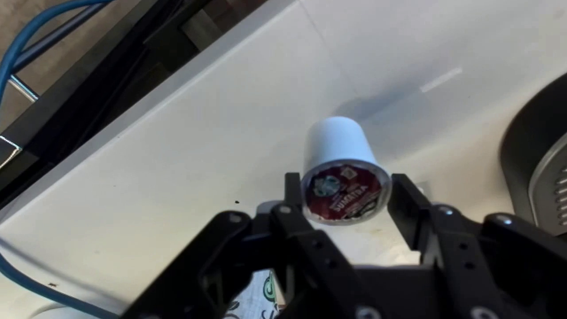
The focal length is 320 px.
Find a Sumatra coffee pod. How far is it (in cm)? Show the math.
Position in the image: (345, 182)
Opposite edges: (304, 170), (385, 170)
Size in pixels = 385 - 304 = 81 px
Real size ≈ 3.9 cm
Depth = focal length * real size / size in pixels = 320 * 3.9 / 81 = 15.4 cm
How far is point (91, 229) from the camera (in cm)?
27.5
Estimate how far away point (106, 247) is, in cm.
29.2
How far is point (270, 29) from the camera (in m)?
0.18
